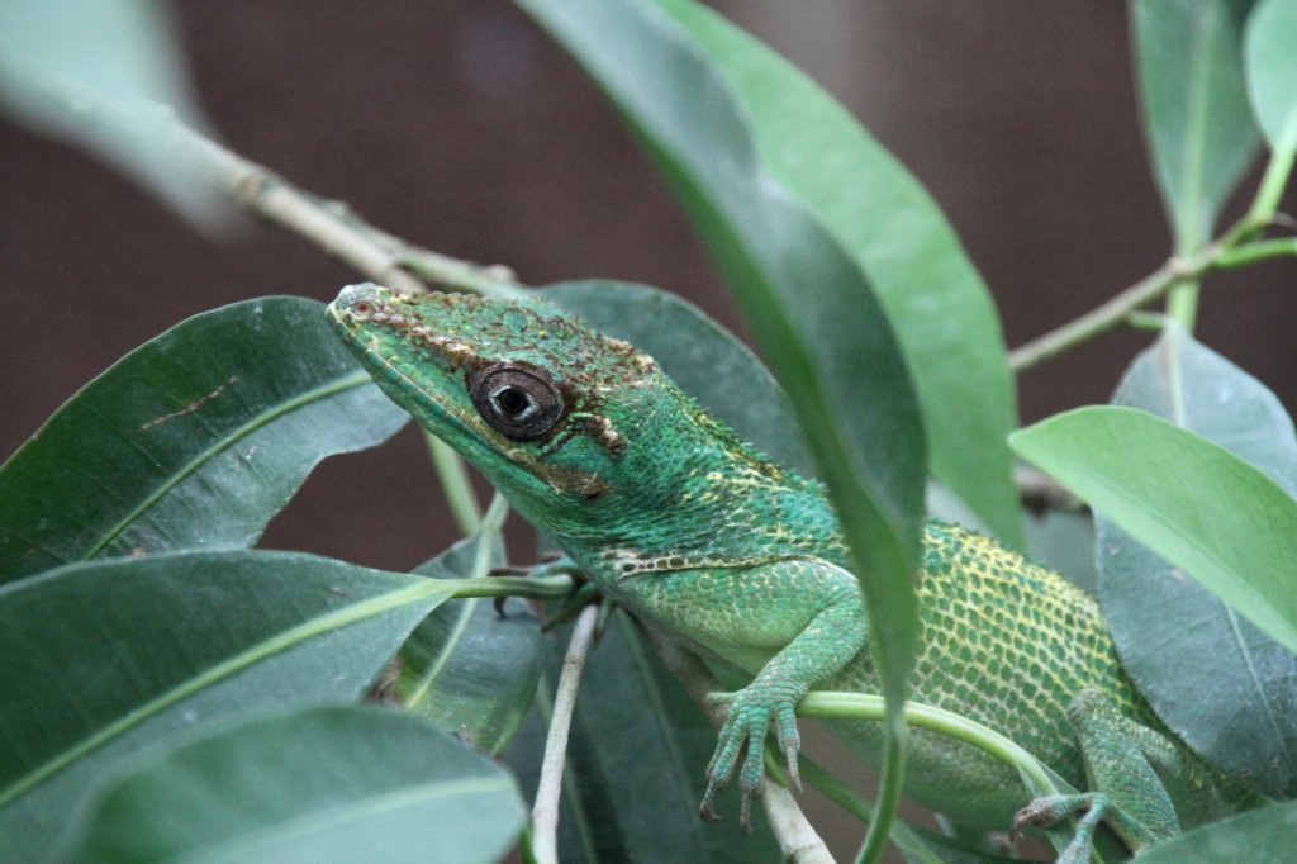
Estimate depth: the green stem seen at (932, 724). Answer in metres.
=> about 0.240m
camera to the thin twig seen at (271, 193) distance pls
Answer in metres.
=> about 0.338m
